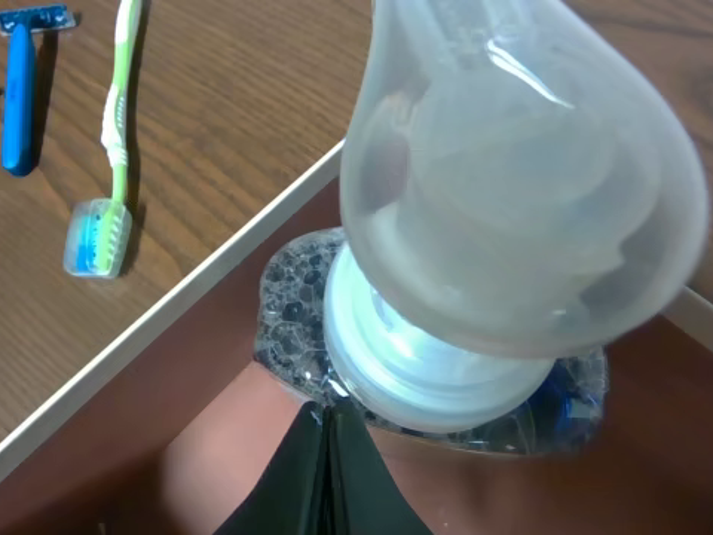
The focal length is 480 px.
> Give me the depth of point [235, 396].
Point [235, 396] sits about 7.7 inches away.
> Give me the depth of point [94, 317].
Point [94, 317] sits about 8.2 inches away.
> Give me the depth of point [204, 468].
Point [204, 468] sits about 7.3 inches away.
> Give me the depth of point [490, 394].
Point [490, 394] sits about 3.7 inches away.
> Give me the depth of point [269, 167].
Point [269, 167] sits about 9.5 inches away.
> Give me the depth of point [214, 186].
Point [214, 186] sits about 9.3 inches away.
